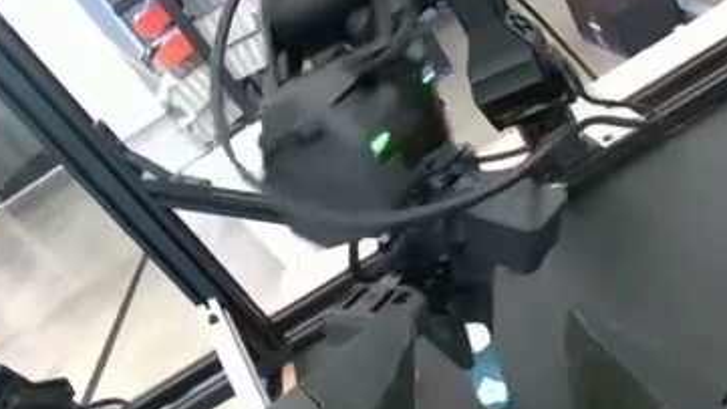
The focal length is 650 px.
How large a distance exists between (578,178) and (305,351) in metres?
0.321

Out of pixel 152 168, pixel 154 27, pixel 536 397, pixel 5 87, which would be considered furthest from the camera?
pixel 154 27

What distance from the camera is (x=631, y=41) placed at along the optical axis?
2.578 m

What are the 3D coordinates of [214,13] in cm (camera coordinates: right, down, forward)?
(-55.0, -71.5, 250.8)

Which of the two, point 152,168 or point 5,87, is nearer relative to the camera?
point 5,87

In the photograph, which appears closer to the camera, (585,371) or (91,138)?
(585,371)

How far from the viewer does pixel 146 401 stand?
72.1 centimetres

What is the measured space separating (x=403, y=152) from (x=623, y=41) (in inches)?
101.29

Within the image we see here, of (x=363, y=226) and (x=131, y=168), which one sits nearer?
(x=363, y=226)

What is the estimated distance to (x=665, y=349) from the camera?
41.9 cm

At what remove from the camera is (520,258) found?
13.93 inches

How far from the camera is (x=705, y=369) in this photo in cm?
39.0

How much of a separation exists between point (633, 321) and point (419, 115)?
243 millimetres

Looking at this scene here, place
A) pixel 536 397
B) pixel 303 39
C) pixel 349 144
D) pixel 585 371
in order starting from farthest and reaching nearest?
pixel 536 397
pixel 303 39
pixel 349 144
pixel 585 371

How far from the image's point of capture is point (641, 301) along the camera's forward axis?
1.520 ft

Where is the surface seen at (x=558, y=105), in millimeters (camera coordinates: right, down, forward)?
(188, -95, 611)

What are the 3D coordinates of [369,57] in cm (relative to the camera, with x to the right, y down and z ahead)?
(0.4, -6.8, 30.3)

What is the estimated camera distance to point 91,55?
4.882 meters

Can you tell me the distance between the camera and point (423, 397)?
0.514 metres

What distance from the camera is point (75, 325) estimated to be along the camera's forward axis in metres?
3.630

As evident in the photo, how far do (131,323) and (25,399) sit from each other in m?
2.705

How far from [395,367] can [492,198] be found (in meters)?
0.280

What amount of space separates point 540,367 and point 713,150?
26.0 centimetres
